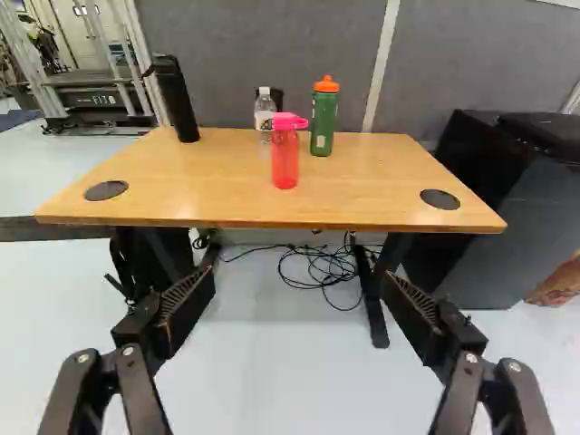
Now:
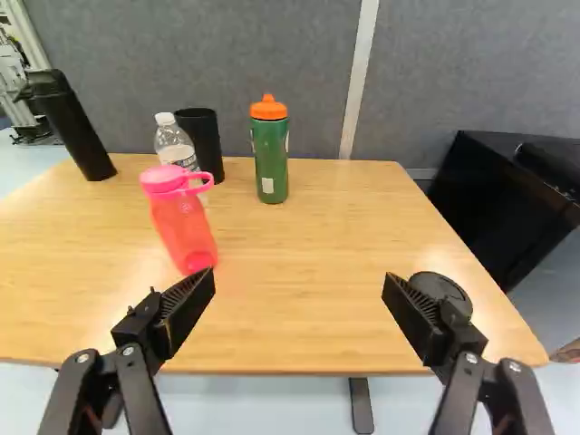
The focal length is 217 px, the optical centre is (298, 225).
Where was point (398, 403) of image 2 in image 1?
hidden
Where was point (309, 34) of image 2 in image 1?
[346, 36]
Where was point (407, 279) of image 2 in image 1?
[419, 192]
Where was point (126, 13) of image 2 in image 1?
[215, 17]
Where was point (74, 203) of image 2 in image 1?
[181, 154]
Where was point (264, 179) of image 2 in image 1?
[318, 137]
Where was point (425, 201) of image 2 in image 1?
[430, 157]
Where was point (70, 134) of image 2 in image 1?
[178, 107]
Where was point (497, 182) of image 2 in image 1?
[482, 143]
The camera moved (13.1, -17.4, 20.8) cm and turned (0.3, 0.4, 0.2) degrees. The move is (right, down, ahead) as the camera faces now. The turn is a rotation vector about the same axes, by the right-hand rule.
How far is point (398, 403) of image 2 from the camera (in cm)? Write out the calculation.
Same point in image 1: hidden, so can't triangulate
Depth by eye ≈ 75.6 cm
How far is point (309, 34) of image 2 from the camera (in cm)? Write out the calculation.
Same point in image 1: (346, 36)
Lens distortion: small
With the camera's turn undone = (346, 36) rotated by (-0.3, -0.4, -0.2) degrees = (344, 38)
Parallax in x = 344 - 309 = 35 px
Pixels from centre = 344 - 298 = 46 px
Depth = (focal length · move right - pixels from centre · move ahead) / parallax = (217 · 13.1 - 46 · 20.8) / 35 = (2842.7 - 956.8) / 35 = 1885.9 / 35 = 53.9 cm
